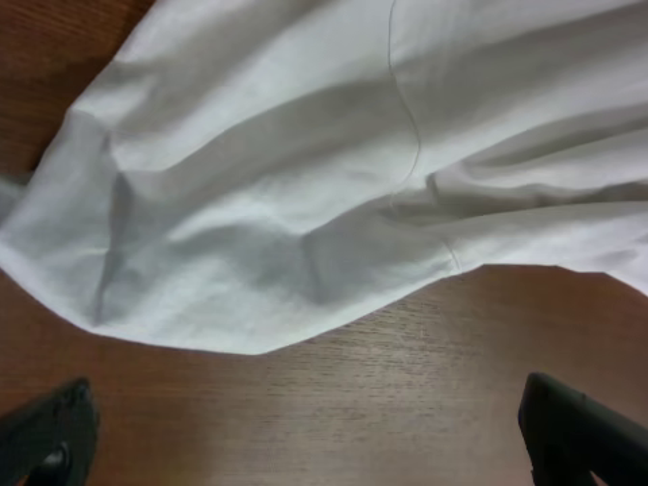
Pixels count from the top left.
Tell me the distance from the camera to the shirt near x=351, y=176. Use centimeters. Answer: about 18.0 cm
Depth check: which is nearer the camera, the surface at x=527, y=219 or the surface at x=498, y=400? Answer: the surface at x=527, y=219
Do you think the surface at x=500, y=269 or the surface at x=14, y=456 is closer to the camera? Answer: the surface at x=14, y=456
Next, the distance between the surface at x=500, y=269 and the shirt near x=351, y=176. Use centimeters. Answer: about 11.4 cm
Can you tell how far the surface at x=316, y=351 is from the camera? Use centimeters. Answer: about 22.4 cm
